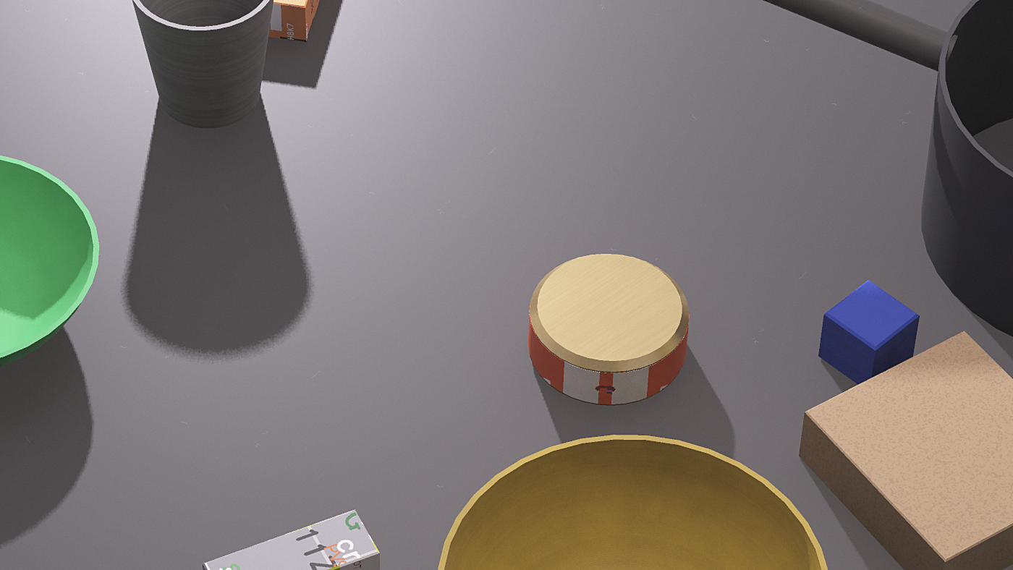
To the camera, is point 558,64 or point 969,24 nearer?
point 969,24

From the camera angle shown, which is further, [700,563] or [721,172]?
[721,172]

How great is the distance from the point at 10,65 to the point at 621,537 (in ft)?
1.639

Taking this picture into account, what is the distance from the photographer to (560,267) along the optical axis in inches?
70.72

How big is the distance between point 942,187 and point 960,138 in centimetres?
5.1

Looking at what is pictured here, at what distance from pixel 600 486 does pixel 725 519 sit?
0.065 metres

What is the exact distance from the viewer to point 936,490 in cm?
169.4

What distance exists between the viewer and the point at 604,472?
168.2 cm

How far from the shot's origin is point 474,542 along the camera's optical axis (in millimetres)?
1650

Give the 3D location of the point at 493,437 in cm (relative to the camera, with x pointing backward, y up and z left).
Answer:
(-176.0, -8.0, 0.7)

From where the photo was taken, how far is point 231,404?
5.813ft

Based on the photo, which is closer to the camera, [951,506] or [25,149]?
[951,506]

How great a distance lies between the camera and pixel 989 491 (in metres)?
1.694

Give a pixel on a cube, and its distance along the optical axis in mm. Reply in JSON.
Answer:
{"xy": [867, 333], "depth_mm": 1767}

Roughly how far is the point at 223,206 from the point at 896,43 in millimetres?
384

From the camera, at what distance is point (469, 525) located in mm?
1643

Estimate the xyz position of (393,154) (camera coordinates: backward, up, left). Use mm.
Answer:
(-1902, 74, 64)

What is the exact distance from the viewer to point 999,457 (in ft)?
5.608
